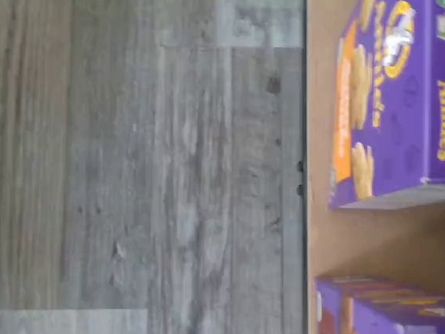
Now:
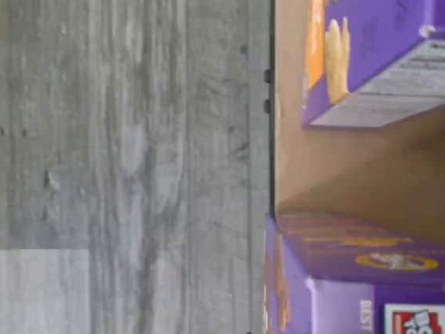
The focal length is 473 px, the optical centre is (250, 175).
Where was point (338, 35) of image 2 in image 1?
[363, 154]
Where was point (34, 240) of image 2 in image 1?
[102, 301]
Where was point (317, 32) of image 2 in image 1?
[344, 142]
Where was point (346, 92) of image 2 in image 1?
[371, 195]
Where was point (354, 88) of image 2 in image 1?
[378, 195]
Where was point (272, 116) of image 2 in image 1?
[304, 199]
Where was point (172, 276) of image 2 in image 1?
[217, 333]
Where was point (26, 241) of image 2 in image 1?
[95, 301]
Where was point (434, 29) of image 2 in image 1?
[429, 179]
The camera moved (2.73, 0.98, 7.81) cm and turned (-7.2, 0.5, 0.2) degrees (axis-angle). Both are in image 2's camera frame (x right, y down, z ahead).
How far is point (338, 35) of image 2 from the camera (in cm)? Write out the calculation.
Same point in image 1: (363, 154)
Lens distortion: small
Corrected for the turn = (363, 154) rotated by (7.2, -0.5, -0.2) degrees = (360, 94)
Disparity in y = 94 - 35 = 59 px
Pixels from centre = 94 - 175 = -81 px
Depth = (focal length × move down - pixels from centre × move ahead) / disparity = (473 × 0.98 - (-81) × 7.81) / 59 = (463.54 - (-632.61)) / 59 = 1096.15 / 59 = 18.6 cm
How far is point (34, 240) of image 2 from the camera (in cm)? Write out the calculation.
Same point in image 1: (102, 301)
Lens distortion: small
Corrected for the turn = (102, 301) rotated by (7.2, -0.5, -0.2) degrees = (102, 240)
Disparity in x = 102 - 34 = 68 px
Pixels from centre = 102 - 250 = -148 px
Depth = (focal length × move right - pixels from centre × move ahead) / disparity = (473 × 2.73 - (-148) × 7.81) / 68 = (1291.29 - (-1155.88)) / 68 = 2447.17 / 68 = 36.0 cm
